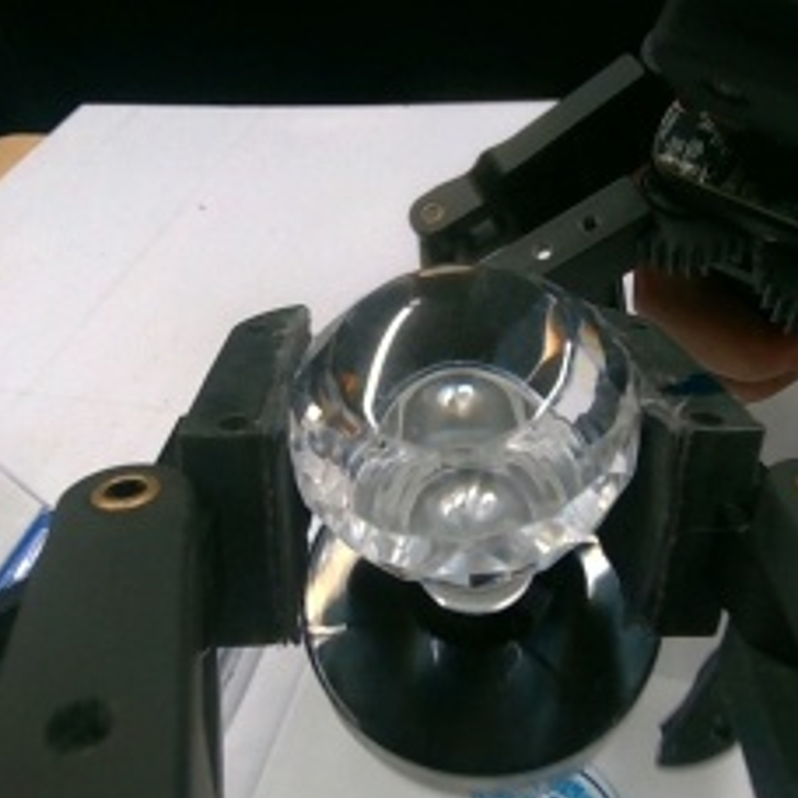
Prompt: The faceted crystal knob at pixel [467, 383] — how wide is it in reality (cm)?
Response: 4.0 centimetres, roughly.

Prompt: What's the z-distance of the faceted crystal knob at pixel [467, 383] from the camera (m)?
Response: It's roughly 0.092 metres from the lens.

